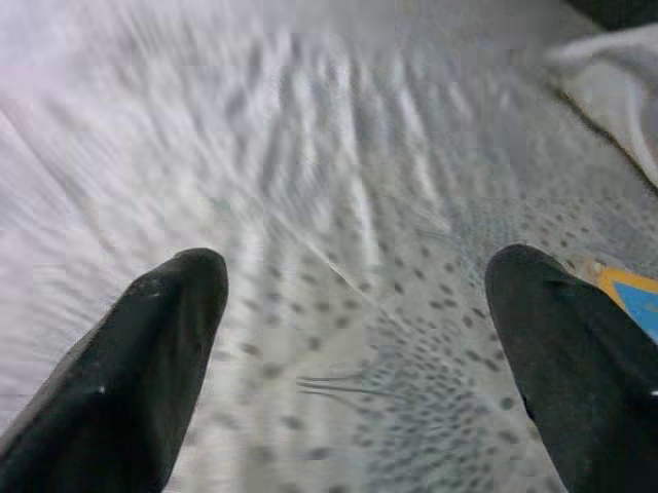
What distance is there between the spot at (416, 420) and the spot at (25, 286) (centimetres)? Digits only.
19.0
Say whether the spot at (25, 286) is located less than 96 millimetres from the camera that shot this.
No
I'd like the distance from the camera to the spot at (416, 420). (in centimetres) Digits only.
18.6
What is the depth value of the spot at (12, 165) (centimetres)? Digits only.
24.5
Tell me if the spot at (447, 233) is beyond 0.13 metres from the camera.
Yes
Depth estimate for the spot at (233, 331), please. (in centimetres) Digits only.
19.8
